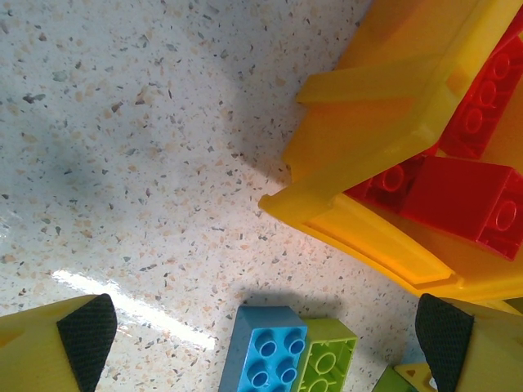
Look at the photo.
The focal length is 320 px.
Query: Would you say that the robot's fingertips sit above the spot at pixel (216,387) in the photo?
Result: Yes.
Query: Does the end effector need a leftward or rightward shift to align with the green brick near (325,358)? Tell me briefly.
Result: Right, I think.
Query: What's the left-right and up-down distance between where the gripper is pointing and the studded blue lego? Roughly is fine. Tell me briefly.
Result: 0 inches to the right and 2 inches down should do it.
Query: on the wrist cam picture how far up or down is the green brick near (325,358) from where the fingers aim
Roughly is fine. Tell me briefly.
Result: 3 inches down.
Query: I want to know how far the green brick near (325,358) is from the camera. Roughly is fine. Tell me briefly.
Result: Roughly 7 inches.
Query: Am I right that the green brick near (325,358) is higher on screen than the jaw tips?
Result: No.
